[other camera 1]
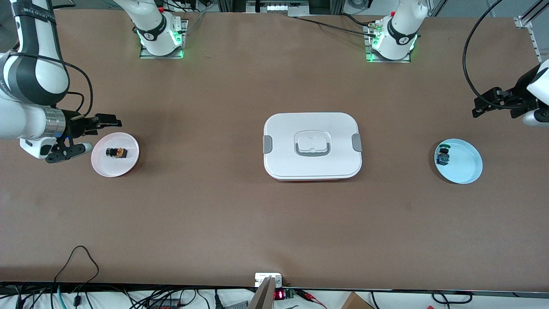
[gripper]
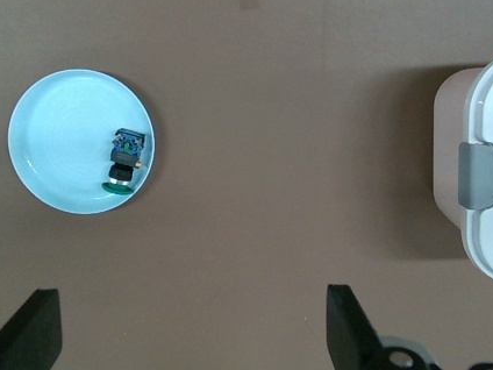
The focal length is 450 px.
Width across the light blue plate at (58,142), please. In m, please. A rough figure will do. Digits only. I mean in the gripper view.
0.19

